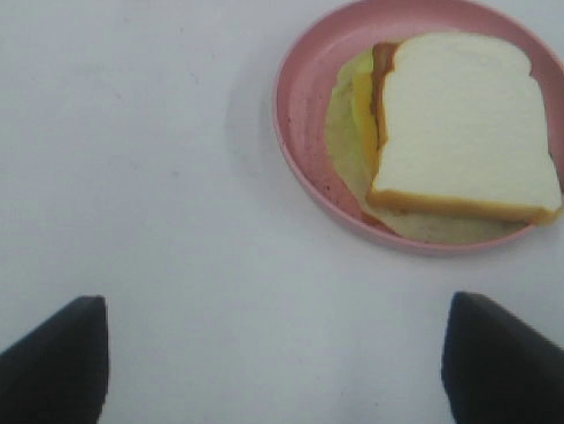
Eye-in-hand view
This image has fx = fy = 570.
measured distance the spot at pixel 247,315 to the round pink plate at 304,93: 17.0 centimeters
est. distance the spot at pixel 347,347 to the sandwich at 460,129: 15.1 centimeters
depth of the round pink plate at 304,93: 42.5 centimeters
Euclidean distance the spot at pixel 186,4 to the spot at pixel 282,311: 27.3 centimeters
